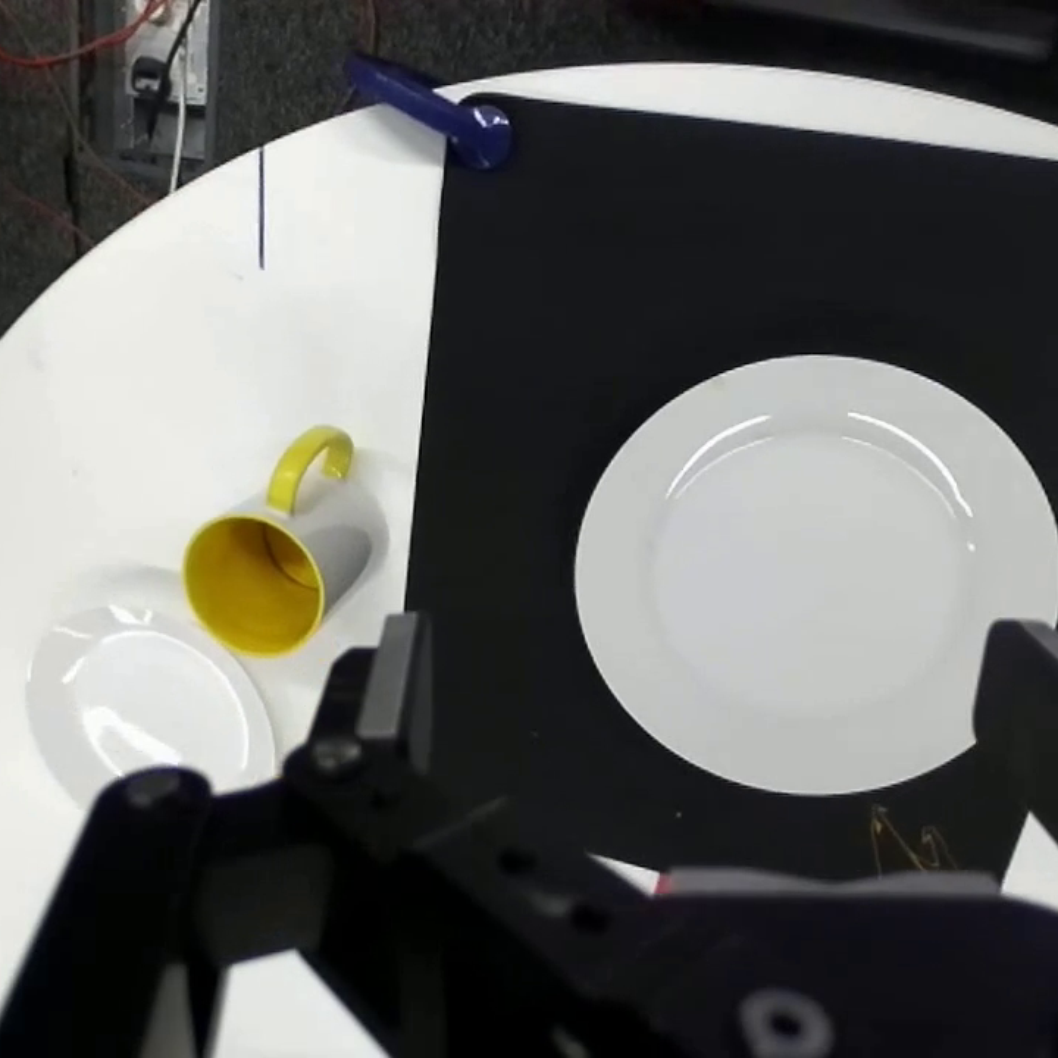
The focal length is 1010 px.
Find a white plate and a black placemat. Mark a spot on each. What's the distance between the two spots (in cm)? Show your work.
White plate: pixel (816, 538), depth ~ 53.1 cm
Black placemat: pixel (678, 247), depth ~ 51.2 cm
Difference across the image ~ 16.7 cm
Depth difference = 53.1 - 51.2 = 1.9 cm
Total distance = sqrt(difference across the image**2 + depth difference**2) = sqrt(16.7**2 + 1.9**2) = 16.8 cm
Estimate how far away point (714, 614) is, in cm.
55.6
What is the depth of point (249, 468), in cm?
61.8
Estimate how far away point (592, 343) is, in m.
0.538
